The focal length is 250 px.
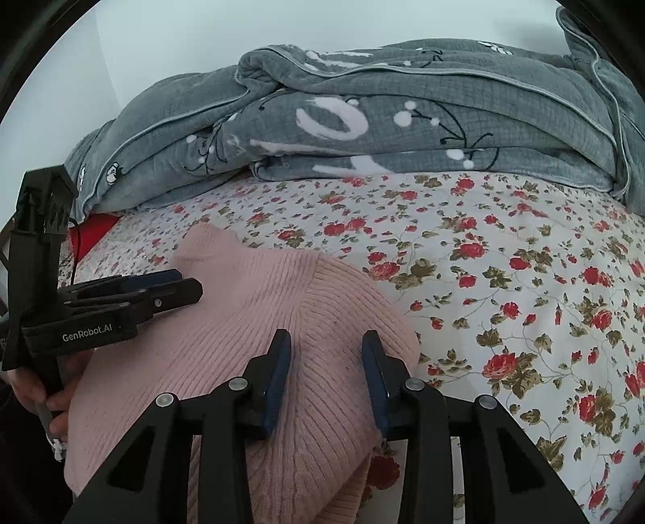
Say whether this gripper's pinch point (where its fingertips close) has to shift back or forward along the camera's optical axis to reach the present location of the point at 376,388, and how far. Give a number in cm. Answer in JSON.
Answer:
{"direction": "back", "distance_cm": 4.7}

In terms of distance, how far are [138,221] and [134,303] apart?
53.5 centimetres

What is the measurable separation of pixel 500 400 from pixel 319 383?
96 mm

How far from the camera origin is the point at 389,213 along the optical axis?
24.4 cm

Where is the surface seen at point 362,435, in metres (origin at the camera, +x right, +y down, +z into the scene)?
(0.014, 0.067, 0.088)

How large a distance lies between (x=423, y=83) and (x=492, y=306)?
0.268m

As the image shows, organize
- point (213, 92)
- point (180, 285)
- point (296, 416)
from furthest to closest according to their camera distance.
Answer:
point (213, 92) → point (180, 285) → point (296, 416)

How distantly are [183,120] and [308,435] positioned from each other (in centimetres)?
49.3

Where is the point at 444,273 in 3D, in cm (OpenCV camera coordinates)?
(8.7, 0.0, 17.2)

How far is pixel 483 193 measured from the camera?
0.747ft

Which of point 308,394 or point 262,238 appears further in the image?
point 262,238

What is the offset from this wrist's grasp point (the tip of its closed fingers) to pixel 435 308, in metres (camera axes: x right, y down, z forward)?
(0.070, -0.014, 0.023)

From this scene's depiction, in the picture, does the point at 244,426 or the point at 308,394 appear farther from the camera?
the point at 308,394

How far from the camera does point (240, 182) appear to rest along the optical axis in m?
0.422

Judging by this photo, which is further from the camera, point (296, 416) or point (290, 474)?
point (296, 416)

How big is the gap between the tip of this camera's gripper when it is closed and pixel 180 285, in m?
0.112

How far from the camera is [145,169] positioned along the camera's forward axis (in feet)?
1.245

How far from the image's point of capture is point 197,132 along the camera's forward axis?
35.2 centimetres

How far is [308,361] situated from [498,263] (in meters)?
0.160

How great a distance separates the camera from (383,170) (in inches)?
11.57

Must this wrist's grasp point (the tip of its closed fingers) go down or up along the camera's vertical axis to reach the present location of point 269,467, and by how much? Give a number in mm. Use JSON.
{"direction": "down", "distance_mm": 38}

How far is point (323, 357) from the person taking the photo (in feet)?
0.386

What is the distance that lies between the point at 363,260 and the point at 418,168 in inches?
6.51

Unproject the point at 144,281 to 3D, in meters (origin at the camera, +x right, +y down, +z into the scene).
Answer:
(-0.155, 0.006, 0.169)

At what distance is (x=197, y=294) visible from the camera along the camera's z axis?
166 millimetres

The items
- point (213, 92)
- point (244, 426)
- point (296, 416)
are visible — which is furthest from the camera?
point (213, 92)

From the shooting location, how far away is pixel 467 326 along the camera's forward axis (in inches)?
5.33
